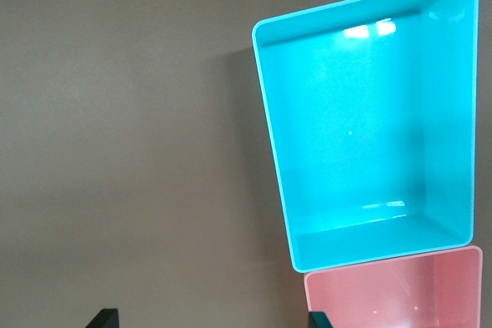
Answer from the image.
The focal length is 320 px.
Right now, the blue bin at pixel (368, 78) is 43 centimeters from the gripper tips.
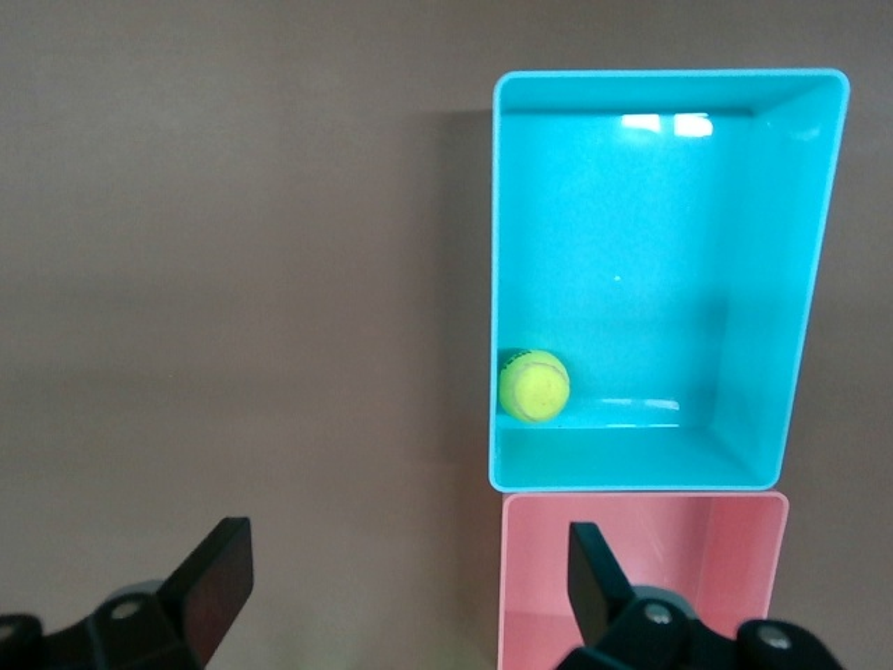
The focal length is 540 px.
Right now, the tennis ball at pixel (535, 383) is 32 centimeters from the gripper tips.
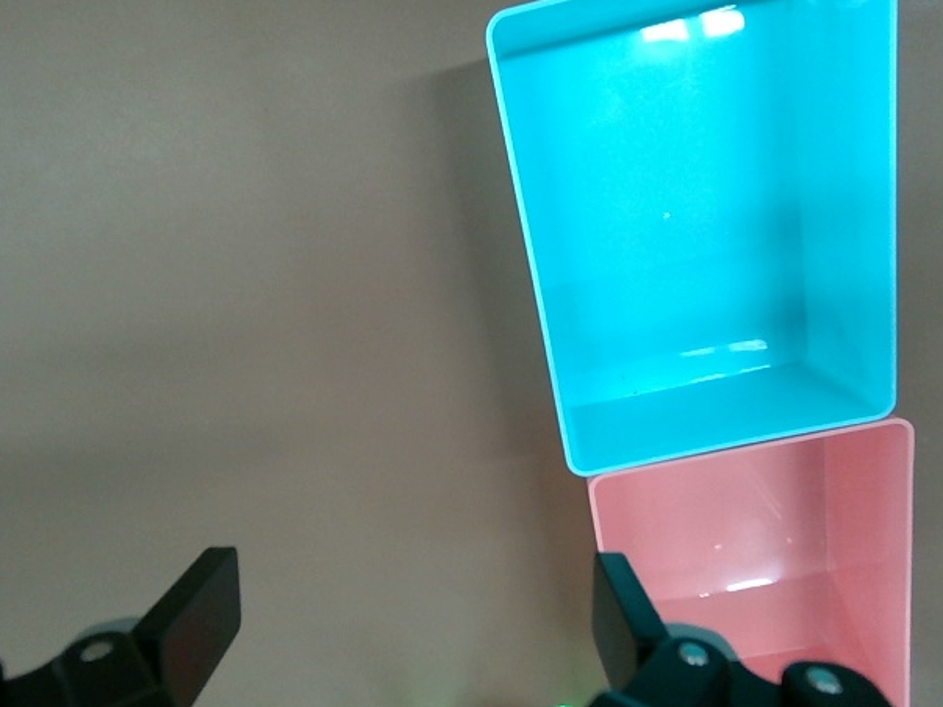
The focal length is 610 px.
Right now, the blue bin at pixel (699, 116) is 44 centimeters from the gripper tips.
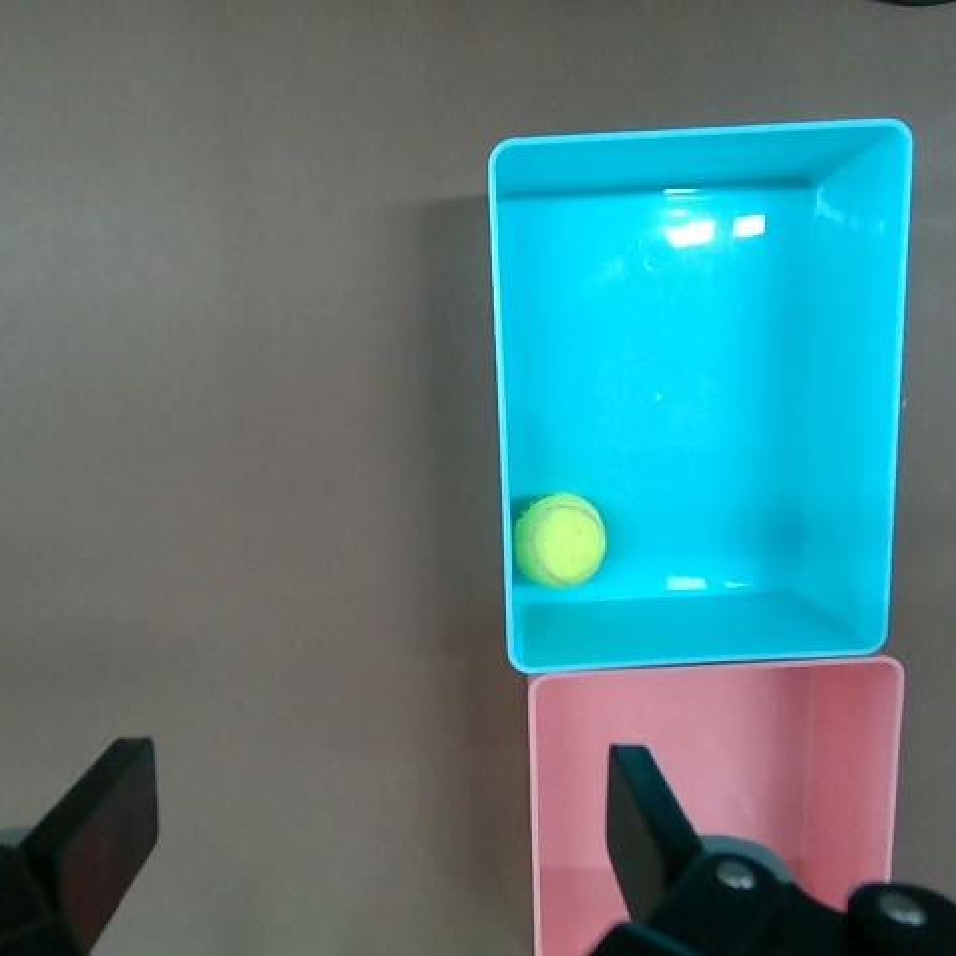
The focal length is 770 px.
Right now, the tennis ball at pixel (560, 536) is 37 centimeters from the gripper tips.
